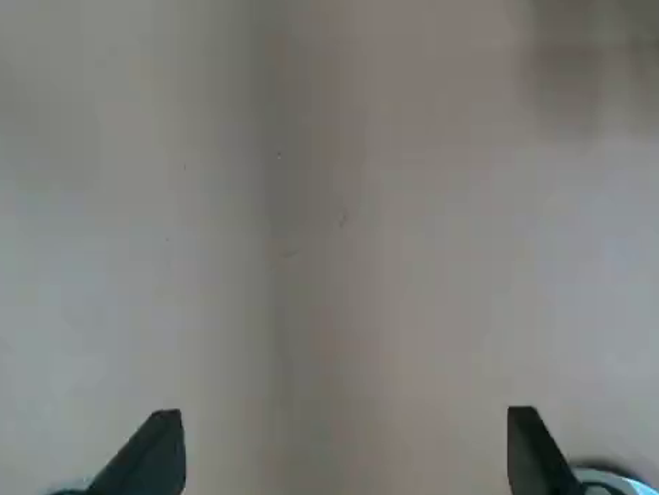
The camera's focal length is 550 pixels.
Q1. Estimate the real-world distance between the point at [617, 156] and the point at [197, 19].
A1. 47.6 centimetres

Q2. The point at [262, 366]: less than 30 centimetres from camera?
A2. No

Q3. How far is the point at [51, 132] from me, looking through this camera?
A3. 62.1 centimetres

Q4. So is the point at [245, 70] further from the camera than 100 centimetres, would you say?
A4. No

